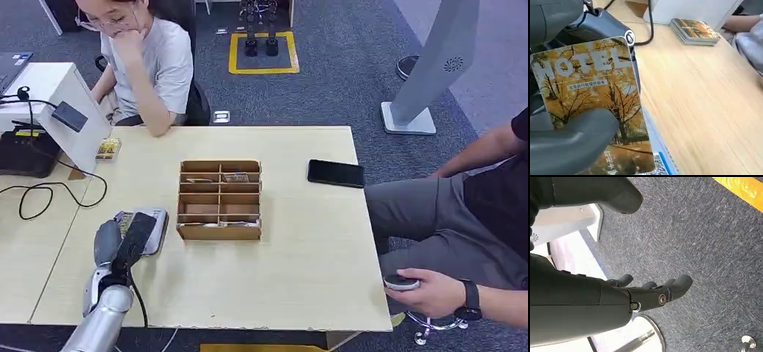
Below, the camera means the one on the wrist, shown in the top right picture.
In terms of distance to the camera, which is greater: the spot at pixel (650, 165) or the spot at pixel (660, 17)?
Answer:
The spot at pixel (660, 17)
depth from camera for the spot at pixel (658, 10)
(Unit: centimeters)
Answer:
Approximately 35.4 cm
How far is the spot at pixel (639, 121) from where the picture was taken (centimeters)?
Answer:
Approximately 12.4 cm
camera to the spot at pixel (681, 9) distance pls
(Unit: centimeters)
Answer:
Approximately 37.1 cm
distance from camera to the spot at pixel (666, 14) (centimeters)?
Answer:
Approximately 36.8 cm
